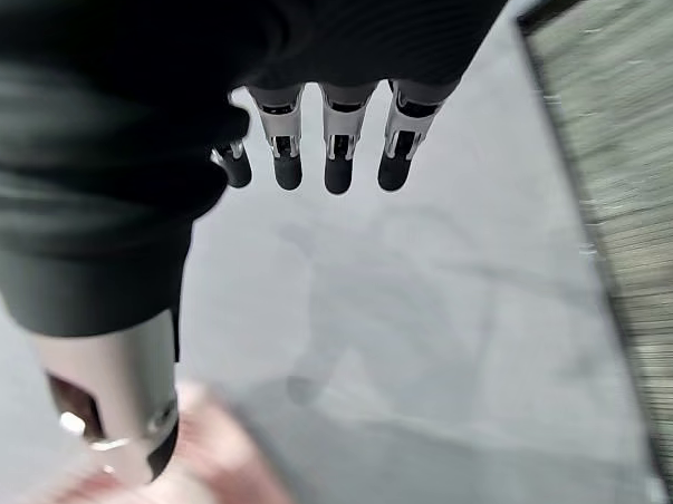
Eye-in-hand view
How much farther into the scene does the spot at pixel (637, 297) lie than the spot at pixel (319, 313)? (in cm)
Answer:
About 40.0 cm.
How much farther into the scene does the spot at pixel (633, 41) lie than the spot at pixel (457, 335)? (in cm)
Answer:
About 33.2 cm.
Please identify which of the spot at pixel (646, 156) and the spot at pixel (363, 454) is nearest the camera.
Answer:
The spot at pixel (363, 454).
